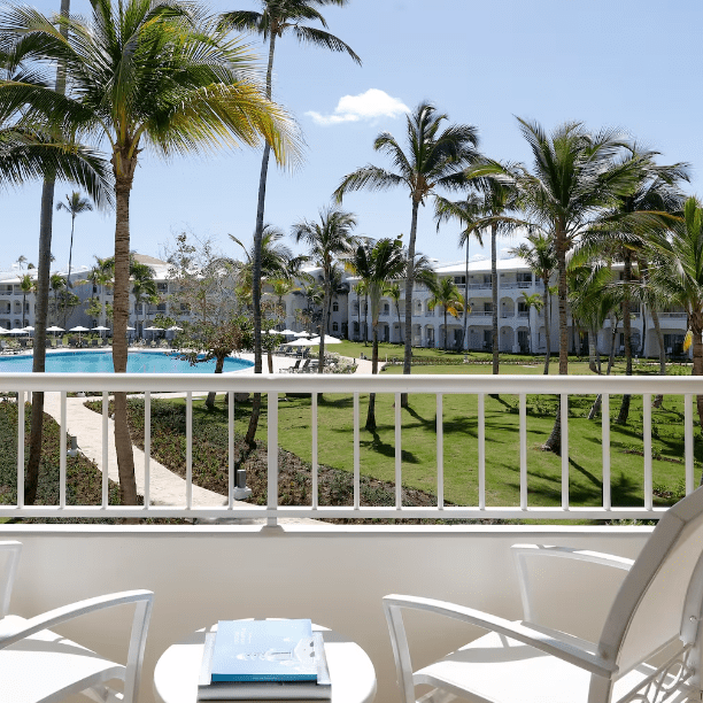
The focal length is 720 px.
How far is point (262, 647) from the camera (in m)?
1.950
